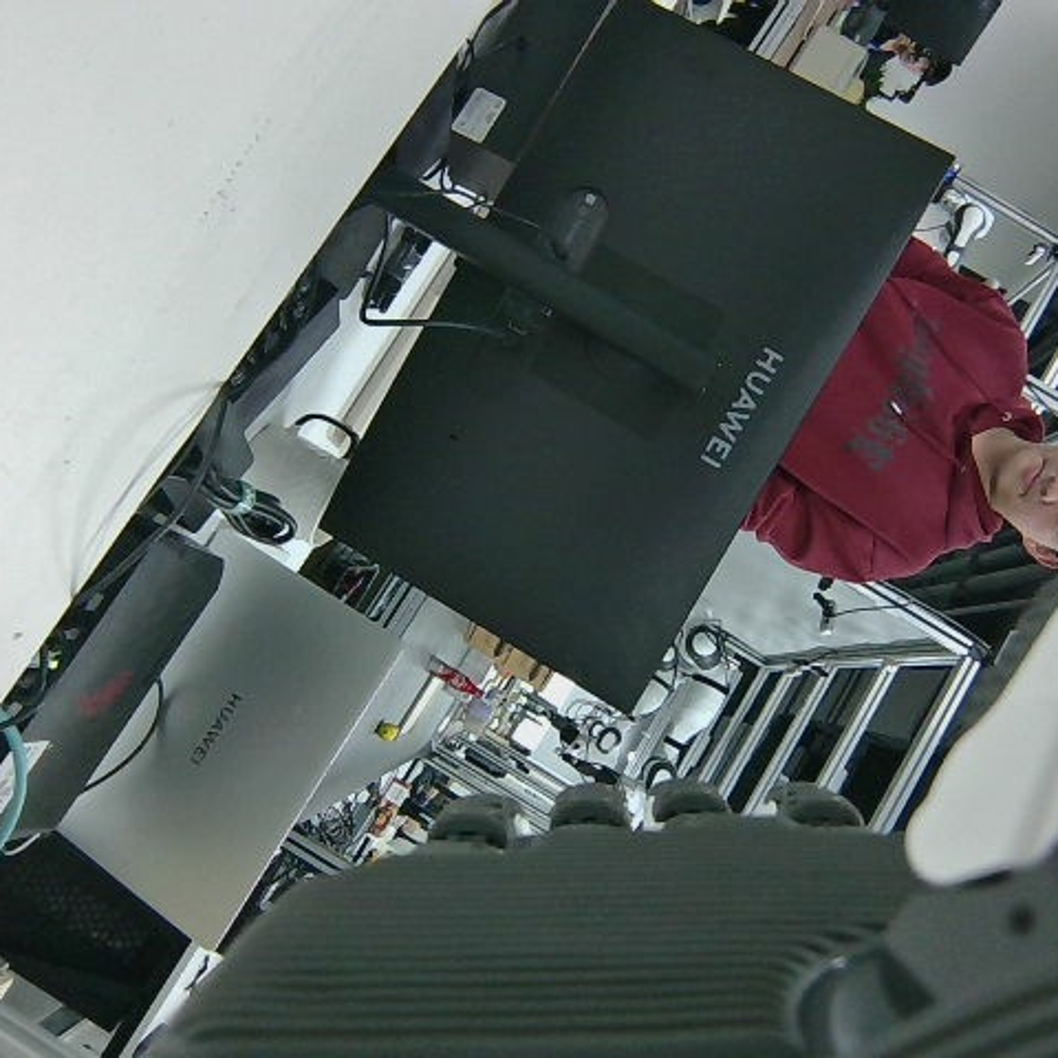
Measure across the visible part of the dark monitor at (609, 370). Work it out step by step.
Physical span ≈ 52.4 cm
Edges: (467, 614), (785, 72)
Apparent span = √((785 − 467)² + (614 − 72)²) = 628 px
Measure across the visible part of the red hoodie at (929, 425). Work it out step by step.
Physical span ≈ 50.9 cm
Edges: (840, 576), (1005, 299)
Apparent span = √((1005 − 840)² + (576 − 299)²) = 322 px
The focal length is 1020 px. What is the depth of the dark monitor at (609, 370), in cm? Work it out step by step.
Depth = focal length × physical span / apparent span = 1020 × 52.4 / 628 = 85.1 cm
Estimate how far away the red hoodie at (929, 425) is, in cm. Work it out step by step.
Depth = focal length × physical span / apparent span = 1020 × 50.9 / 322 = 161.2 cm
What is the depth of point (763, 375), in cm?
83.7
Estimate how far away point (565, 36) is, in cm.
92.7
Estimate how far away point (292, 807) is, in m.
0.896
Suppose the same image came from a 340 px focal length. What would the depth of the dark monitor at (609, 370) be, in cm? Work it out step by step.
Depth = focal length × physical span / apparent span = 340 × 52.4 / 628 = 28.4 cm
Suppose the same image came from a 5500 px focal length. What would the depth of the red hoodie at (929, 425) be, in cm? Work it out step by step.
Depth = focal length × physical span / apparent span = 5500 × 50.9 / 322 = 869.4 cm
